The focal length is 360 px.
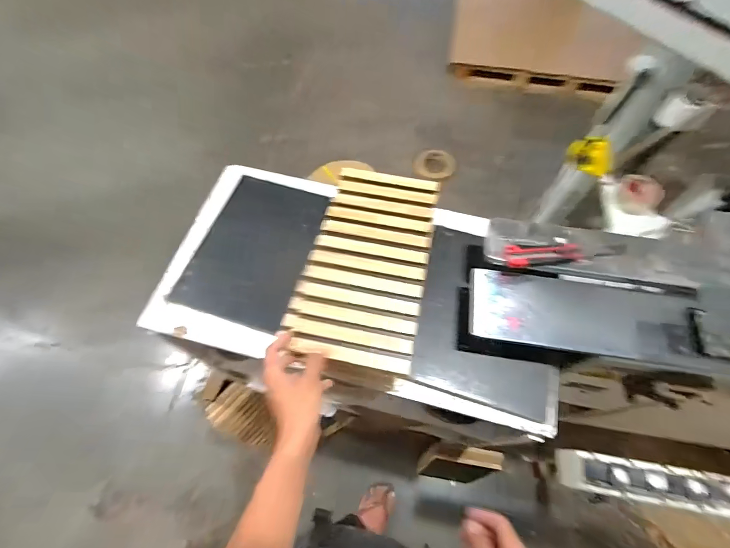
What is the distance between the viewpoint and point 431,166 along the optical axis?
2.12m

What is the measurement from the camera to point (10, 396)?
129.8 cm

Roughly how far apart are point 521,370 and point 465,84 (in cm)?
215.6

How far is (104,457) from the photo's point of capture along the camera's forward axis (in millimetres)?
1402

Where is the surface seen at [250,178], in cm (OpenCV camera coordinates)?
(-26.4, -22.1, 83.7)

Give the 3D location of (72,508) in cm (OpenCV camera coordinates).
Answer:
(-106.1, 85.2, 131.6)

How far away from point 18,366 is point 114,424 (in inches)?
15.28

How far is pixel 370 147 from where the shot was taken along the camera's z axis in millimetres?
2512

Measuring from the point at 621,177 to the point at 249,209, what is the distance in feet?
3.43

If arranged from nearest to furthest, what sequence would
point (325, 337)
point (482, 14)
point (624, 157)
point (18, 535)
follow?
point (325, 337) → point (624, 157) → point (18, 535) → point (482, 14)

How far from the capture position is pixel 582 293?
0.73 meters

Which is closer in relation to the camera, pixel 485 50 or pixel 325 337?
pixel 325 337

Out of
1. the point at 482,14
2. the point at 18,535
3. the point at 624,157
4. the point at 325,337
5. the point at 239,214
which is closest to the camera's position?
the point at 325,337

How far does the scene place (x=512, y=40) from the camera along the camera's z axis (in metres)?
2.06

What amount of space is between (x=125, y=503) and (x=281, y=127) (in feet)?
7.02

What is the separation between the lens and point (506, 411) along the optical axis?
24.56 inches

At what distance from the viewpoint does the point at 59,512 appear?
4.242 ft

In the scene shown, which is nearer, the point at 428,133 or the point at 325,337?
the point at 325,337

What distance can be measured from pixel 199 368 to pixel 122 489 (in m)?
0.52

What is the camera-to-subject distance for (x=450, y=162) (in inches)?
80.31

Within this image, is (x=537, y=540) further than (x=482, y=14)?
No

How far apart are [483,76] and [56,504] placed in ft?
9.49

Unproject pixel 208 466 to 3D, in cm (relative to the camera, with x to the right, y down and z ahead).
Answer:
(-66.5, 81.7, 154.0)
